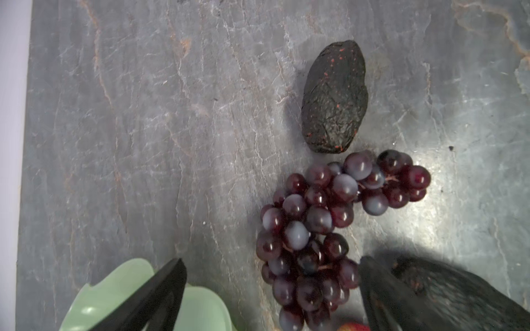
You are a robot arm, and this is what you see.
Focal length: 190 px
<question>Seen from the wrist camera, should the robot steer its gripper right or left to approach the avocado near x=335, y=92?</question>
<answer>right</answer>
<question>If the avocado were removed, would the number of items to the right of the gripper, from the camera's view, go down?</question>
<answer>yes</answer>
